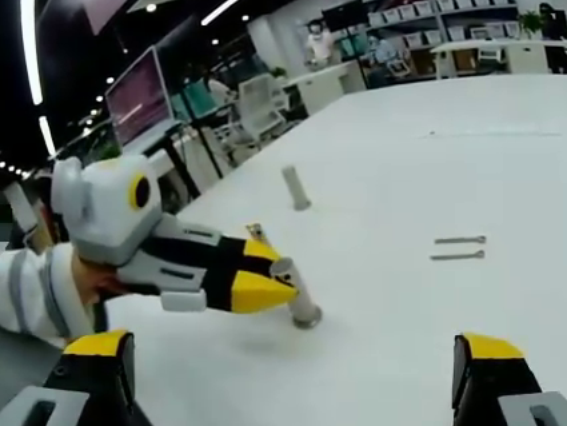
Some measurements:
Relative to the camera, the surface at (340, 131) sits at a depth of 68 cm.
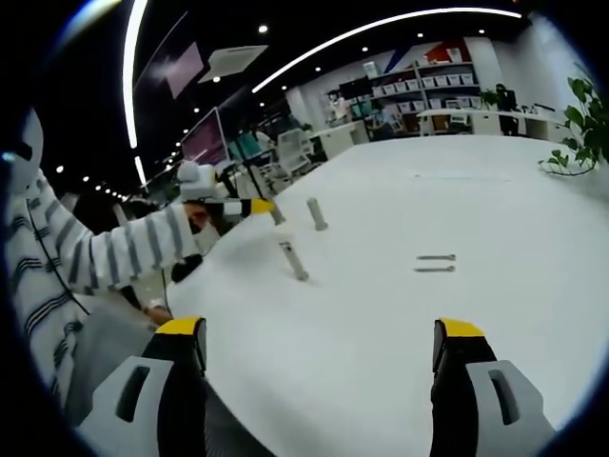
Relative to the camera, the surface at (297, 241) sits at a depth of 40 cm.
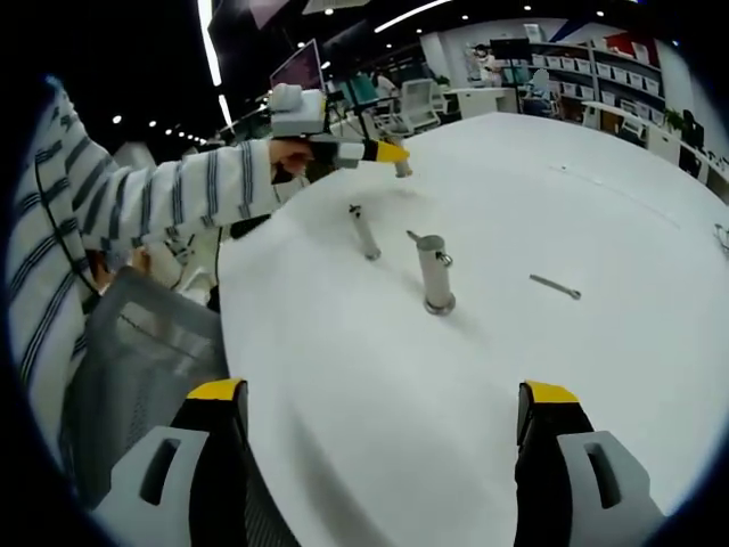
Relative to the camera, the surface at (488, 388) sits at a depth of 14 cm.
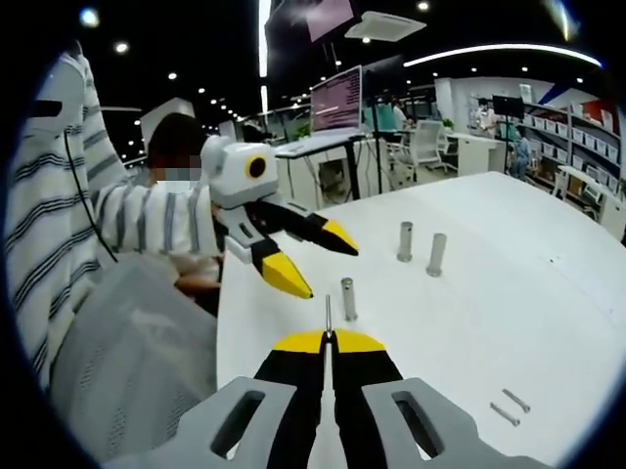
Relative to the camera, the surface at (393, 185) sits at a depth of 264 cm.
